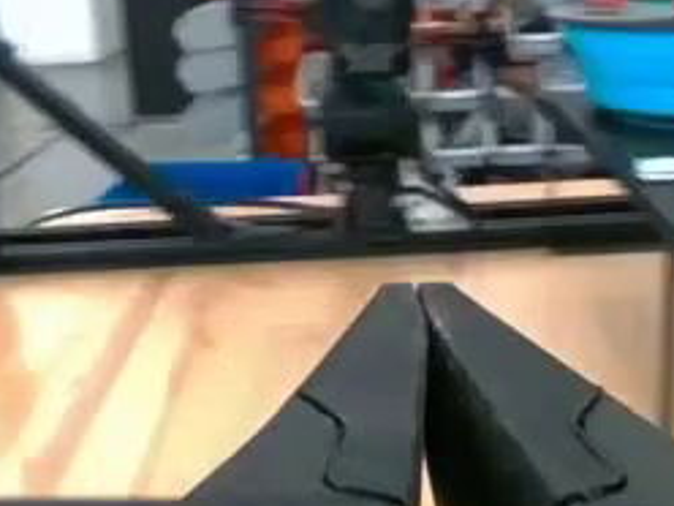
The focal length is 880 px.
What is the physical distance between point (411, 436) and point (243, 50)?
268.8 centimetres

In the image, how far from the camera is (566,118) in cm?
63.1

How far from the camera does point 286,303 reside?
69.1 centimetres

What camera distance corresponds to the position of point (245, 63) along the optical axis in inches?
105.28

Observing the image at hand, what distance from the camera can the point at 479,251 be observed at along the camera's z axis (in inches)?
30.07

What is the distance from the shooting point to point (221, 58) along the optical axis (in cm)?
272.3

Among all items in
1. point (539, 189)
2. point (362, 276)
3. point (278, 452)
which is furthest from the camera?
point (539, 189)

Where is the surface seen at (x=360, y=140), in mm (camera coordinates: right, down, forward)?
(20, -98, 745)

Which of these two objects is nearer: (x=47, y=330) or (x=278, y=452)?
(x=278, y=452)

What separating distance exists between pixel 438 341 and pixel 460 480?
0.043ft

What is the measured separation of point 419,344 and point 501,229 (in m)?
0.69

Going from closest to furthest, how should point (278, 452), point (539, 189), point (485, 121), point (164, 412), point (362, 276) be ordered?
point (278, 452) → point (164, 412) → point (362, 276) → point (539, 189) → point (485, 121)

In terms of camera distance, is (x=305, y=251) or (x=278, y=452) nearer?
(x=278, y=452)

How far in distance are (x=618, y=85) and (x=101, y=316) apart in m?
0.42

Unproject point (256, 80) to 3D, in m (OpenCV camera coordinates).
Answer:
(-0.253, -0.548, 2.722)

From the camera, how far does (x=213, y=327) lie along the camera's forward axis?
0.66 m

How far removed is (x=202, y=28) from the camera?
107.22 inches

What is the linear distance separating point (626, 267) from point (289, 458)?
685 millimetres

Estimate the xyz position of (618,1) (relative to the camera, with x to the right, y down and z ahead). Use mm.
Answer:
(195, -175, 593)

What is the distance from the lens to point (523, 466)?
65 mm

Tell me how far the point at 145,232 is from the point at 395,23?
354 mm

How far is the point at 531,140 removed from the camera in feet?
7.77

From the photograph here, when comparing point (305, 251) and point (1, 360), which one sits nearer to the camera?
point (1, 360)
